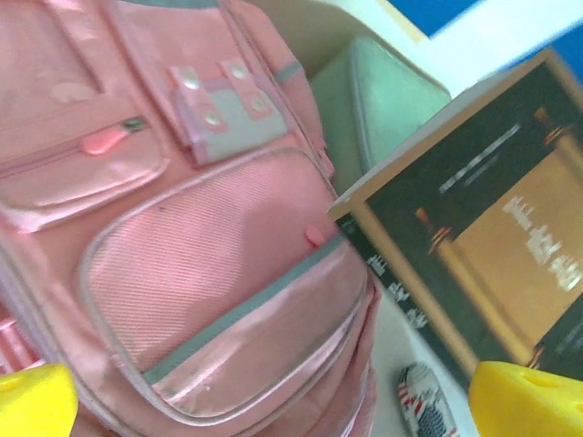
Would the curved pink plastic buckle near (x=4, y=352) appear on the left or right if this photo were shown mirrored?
right

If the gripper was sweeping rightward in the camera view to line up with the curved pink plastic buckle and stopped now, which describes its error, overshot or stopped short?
overshot

